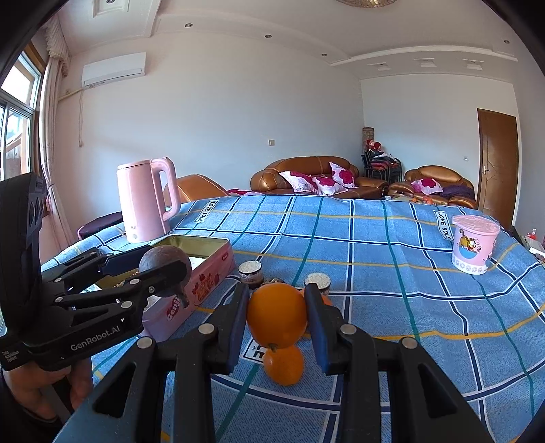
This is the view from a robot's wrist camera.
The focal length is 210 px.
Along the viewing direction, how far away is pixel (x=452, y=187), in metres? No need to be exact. Roughly 2.35 m.
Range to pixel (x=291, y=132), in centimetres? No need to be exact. Roughly 295 cm.
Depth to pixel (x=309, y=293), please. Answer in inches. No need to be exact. Roughly 4 in.
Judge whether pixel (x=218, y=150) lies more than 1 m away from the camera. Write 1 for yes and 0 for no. 1
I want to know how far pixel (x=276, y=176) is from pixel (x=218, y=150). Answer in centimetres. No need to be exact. Roughly 82 cm.
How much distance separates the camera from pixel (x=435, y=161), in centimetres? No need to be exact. Roughly 290 cm.
